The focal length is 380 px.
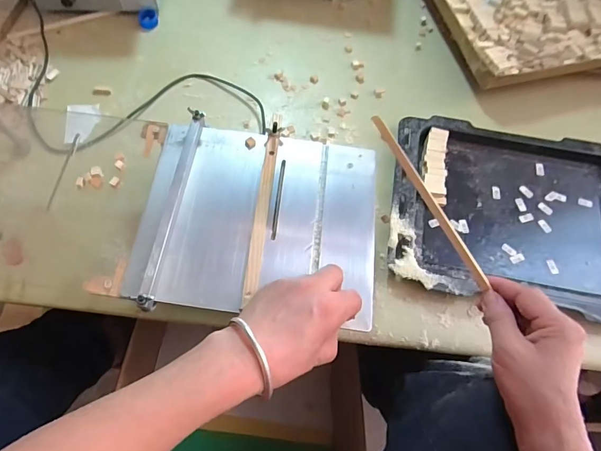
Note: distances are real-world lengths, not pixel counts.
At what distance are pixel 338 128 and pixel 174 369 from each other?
460mm

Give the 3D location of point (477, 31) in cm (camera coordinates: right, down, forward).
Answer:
(29.1, -32.4, 66.8)

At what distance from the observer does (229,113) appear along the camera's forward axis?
608 mm

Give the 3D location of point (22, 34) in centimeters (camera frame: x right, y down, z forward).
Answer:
(-48.1, -33.0, 61.6)

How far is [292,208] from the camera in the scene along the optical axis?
1.487 feet

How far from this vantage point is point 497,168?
0.614 meters

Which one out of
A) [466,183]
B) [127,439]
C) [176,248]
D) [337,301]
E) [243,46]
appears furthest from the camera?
[243,46]

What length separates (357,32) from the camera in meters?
0.705

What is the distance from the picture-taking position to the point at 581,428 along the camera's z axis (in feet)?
1.068

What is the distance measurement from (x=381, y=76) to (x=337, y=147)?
0.246 meters

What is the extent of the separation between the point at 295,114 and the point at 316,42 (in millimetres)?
166

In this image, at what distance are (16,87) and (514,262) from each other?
797mm

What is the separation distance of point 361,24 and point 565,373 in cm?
62.9

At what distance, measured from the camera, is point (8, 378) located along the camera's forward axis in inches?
17.02

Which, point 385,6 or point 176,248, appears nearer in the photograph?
point 176,248

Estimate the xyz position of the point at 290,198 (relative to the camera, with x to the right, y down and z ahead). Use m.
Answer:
(-0.013, -0.033, 0.459)

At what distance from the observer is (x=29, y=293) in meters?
0.466

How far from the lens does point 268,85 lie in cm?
63.7

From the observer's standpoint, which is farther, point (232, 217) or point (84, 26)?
point (84, 26)

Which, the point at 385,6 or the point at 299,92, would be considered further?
the point at 385,6

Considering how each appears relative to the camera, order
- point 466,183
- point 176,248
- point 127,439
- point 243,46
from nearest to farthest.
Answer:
point 127,439
point 176,248
point 466,183
point 243,46

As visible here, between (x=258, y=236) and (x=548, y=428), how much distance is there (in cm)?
30.4

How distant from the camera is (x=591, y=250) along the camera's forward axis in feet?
1.901
